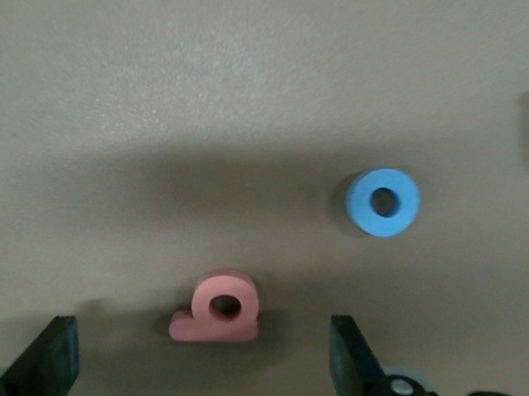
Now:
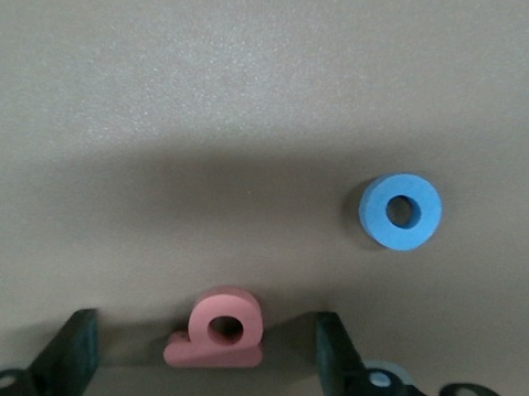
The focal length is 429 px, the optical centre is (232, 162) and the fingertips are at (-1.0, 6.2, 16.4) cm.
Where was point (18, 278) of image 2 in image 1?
[34, 261]
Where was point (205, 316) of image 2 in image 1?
[207, 295]
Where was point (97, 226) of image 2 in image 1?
[108, 214]
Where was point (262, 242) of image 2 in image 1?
[258, 228]
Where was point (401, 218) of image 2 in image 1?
[383, 208]
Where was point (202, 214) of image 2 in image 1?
[204, 204]
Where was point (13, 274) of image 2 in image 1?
[30, 257]
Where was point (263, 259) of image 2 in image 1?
[259, 244]
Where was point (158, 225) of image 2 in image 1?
[164, 213]
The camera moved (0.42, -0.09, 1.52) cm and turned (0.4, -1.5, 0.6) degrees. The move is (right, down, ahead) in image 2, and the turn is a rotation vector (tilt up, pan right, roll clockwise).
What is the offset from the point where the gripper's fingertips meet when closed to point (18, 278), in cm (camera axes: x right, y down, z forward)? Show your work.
In image 1: (34, 261)
Lens distortion: small
Without the rotation = (34, 261) rotated by (-0.4, 1.5, -0.6) degrees = (48, 265)
Disparity in x = 48 - 18 = 30 px
Pixels from centre = 48 - 232 = -184 px
Depth = (focal length · move right - pixels from centre · move ahead) / disparity = (429 · 0.42 - (-184) · 1.52) / 30 = (180.18 - (-279.68)) / 30 = 459.86 / 30 = 15.3 cm
Right of the camera = (x - centre x) · depth / focal length = (18 - 232) · 15.3 / 429 = -7.6 cm
Down from the camera = (y - centre y) · depth / focal length = (278 - 162) · 15.3 / 429 = 4.1 cm
Offset = (right, down, depth) - fingertips = (-7.6, 4.1, 15.3) - (-1.0, 6.2, 16.4) = (-6.6, -2.1, -1.1) cm
If I closed now, would that point be between the fingertips? no
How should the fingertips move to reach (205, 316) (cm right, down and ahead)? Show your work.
In image 1: (207, 295)
Lens distortion: small
Without the rotation = (207, 295) rotated by (-0.4, 1.5, -0.6) degrees = (220, 298)
Disparity in y = 298 - 316 = -18 px
Pixels from centre = 298 - 162 = 136 px
Depth = (focal length · move down - pixels from centre · move ahead) / disparity = (429 · (-0.09) - 136 · 1.52) / (-18) = (-38.61 - 206.72) / (-18) = -245.33 / (-18) = 13.6 cm
Right of the camera = (x - centre x) · depth / focal length = (205 - 232) · 13.6 / 429 = -0.9 cm
Down from the camera = (y - centre y) · depth / focal length = (316 - 162) · 13.6 / 429 = 4.9 cm
Offset = (right, down, depth) - fingertips = (-0.9, 4.9, 13.6) - (-1.0, 6.2, 16.4) = (0.1, -1.3, -2.8) cm
If I closed now, would that point be between the fingertips? maybe
